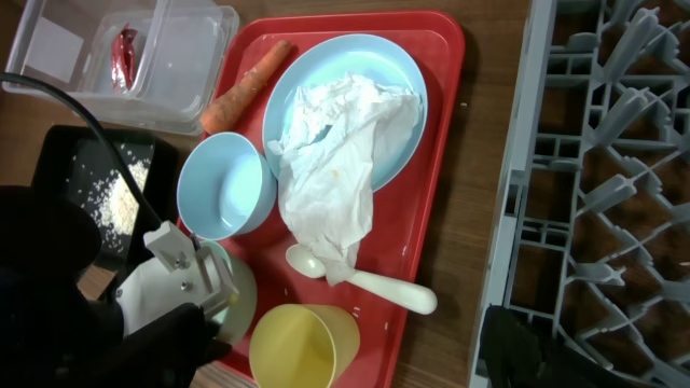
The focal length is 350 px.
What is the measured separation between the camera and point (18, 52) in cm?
52.0

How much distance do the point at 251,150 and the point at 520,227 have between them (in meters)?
0.28

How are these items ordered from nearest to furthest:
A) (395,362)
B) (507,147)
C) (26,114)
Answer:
(507,147)
(395,362)
(26,114)

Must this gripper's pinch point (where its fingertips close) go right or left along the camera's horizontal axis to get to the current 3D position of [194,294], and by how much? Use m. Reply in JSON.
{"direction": "left", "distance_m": 0.098}

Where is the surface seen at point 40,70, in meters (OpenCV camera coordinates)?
(-0.472, -0.192, 0.543)

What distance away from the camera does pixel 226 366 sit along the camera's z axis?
0.37 meters

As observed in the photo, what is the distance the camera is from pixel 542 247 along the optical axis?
27.2cm

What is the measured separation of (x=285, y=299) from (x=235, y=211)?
0.12m

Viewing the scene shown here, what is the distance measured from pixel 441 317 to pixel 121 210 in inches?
17.89

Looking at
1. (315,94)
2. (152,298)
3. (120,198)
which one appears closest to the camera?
(152,298)

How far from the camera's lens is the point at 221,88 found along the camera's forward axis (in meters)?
0.45

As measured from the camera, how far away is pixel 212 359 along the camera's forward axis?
0.31 metres

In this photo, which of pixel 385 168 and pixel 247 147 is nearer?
pixel 385 168

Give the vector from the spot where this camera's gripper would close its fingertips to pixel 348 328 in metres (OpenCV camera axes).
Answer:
(0.006, 0.081, 0.206)

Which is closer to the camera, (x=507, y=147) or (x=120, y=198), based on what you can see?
(x=507, y=147)

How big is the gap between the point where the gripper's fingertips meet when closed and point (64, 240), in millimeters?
160

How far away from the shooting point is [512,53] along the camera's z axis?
32.6 centimetres

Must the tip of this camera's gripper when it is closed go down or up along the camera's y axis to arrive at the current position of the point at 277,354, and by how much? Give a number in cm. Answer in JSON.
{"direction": "down", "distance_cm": 10.4}

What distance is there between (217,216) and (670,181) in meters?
0.43

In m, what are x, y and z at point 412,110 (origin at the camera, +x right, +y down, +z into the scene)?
(0.066, -0.077, 0.325)

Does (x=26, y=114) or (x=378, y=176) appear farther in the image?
(x=26, y=114)

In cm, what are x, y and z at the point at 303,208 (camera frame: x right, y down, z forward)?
(-3.7, 1.5, 34.5)

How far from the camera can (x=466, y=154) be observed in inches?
12.82

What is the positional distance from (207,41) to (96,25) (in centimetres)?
28.6

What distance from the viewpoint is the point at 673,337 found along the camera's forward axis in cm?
24.2

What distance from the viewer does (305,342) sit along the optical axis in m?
0.33

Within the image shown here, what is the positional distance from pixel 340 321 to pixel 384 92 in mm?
222
